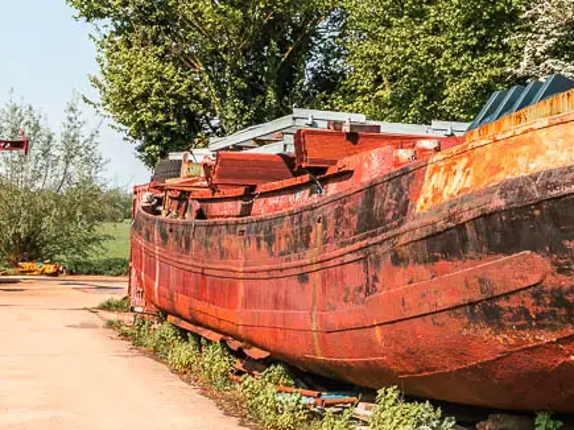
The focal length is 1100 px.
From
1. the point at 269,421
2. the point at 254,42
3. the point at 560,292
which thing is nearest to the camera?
the point at 560,292

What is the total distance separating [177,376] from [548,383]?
259 inches

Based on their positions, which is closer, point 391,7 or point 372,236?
point 372,236

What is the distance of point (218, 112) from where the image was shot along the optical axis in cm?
3235

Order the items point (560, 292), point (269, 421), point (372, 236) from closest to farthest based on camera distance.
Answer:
point (560, 292) < point (372, 236) < point (269, 421)

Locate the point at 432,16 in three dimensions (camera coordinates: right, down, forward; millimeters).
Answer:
(3118, -4299, 23489)

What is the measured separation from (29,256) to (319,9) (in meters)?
12.7

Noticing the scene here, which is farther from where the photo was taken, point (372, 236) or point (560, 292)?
point (372, 236)

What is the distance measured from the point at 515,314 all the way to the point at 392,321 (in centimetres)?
120

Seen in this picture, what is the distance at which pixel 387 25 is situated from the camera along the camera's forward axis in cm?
2577

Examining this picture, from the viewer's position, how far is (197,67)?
3303 cm

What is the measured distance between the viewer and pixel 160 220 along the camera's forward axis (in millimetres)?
15315

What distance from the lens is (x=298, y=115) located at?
36.6 ft

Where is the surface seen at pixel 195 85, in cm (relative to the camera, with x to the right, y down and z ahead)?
(-264, -382, 3274)

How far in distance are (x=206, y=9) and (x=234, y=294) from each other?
856 inches

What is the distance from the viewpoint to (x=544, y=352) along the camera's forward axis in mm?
6348

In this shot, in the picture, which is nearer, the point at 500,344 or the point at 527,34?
the point at 500,344

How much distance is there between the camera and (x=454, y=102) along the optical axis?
22829 millimetres

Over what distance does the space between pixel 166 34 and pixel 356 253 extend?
26.4 metres

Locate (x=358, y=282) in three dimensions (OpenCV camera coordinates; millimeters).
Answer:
(504, 479, 7804)

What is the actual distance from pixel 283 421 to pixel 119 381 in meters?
3.52

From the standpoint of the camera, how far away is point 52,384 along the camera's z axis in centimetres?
1164

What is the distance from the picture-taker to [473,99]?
22.8 metres
